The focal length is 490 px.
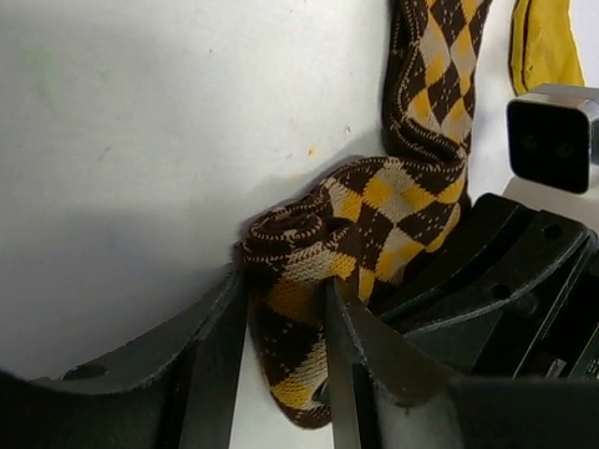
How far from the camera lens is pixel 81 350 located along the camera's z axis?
11.8cm

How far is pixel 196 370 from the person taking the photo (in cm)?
8.0

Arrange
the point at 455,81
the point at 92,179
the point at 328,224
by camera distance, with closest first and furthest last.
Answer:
1. the point at 92,179
2. the point at 328,224
3. the point at 455,81

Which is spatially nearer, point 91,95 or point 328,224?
point 91,95

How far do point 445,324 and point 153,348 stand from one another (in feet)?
0.41

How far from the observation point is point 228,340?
114mm

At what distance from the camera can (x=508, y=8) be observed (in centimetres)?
27.7

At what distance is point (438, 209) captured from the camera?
0.20m

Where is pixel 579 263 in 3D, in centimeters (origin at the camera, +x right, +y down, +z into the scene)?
(11.1, 1.5, 19.1)

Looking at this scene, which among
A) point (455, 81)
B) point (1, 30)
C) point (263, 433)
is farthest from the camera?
point (455, 81)

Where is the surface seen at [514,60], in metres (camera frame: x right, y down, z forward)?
(0.131, -0.100, 0.293)

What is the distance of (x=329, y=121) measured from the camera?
17.2 cm

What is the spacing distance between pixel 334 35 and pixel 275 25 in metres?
0.03

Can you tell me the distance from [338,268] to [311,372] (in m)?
0.04

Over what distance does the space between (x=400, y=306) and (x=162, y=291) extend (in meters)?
0.10

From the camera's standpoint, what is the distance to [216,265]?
0.478 feet

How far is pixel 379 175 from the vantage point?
7.10 inches

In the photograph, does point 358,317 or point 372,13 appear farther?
point 372,13

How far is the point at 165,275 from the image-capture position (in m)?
0.13

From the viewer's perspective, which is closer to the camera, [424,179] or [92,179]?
[92,179]

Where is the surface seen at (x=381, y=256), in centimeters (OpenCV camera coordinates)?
(3.3, 1.3, 19.5)

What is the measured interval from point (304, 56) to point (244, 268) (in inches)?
2.73

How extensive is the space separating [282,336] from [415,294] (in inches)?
2.69
